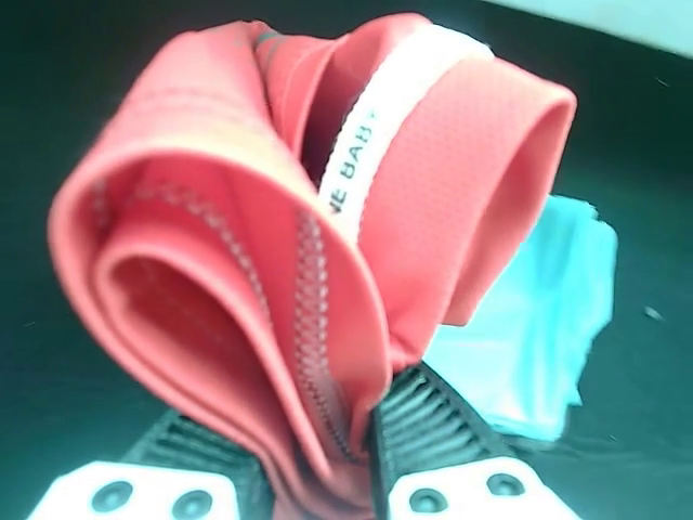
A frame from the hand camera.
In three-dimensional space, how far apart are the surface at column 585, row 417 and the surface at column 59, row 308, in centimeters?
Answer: 32.1 centimeters
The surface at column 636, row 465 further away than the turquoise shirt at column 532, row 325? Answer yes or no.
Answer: yes
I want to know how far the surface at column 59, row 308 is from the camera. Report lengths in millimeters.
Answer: 274 millimeters
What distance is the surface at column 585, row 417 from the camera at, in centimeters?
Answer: 31.2 centimeters
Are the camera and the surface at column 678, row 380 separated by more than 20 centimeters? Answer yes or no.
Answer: yes
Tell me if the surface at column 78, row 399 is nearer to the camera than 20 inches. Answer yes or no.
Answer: yes
